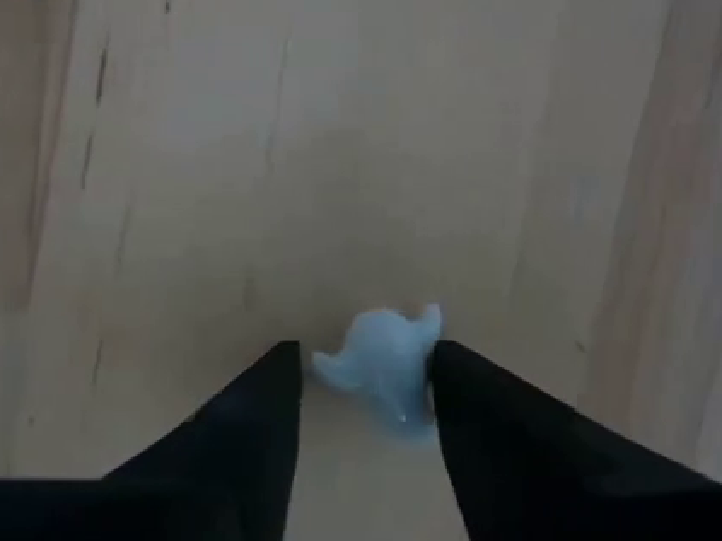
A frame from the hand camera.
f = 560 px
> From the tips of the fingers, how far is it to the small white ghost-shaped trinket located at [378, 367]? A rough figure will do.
7 mm
